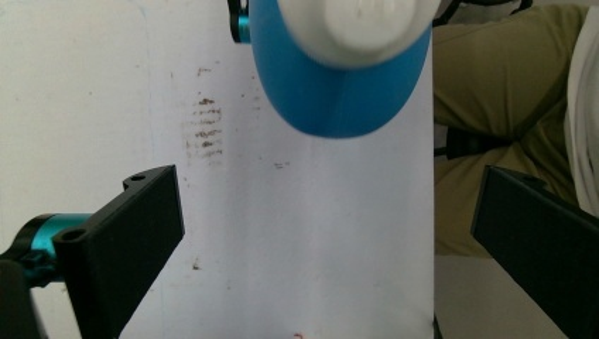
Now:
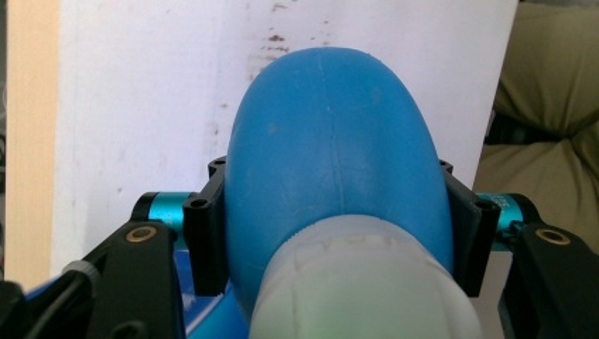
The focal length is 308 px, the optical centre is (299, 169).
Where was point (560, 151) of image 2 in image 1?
[513, 154]
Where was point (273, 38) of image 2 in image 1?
[203, 102]
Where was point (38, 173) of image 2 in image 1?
out of view
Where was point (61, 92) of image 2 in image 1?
out of view
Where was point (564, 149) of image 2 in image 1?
[516, 151]
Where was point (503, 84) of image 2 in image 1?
[444, 101]
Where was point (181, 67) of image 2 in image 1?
[112, 146]
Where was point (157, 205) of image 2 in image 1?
on the gripper
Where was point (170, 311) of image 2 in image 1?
on the gripper
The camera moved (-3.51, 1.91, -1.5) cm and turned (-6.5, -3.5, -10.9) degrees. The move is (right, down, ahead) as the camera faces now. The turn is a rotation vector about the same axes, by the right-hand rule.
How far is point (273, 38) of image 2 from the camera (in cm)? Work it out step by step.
In image 1: (203, 102)
Lens distortion: small
With the camera's turn undone = (203, 102) rotated by (6.5, 3.5, 10.9) degrees = (238, 50)
Disparity in x = 238 - 273 = -35 px
Pixels from centre = 238 - 299 = -61 px
Depth = (focal length * move right - pixels from centre * move ahead) / disparity = (308 * (-3.51) - (-61) * (-1.5)) / (-35) = (-1081.08 - 91.5) / (-35) = -1172.58 / (-35) = 33.5 cm
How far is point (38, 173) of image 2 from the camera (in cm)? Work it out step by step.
In image 1: out of view, so can't triangulate
Estimated depth ~ 40.7 cm
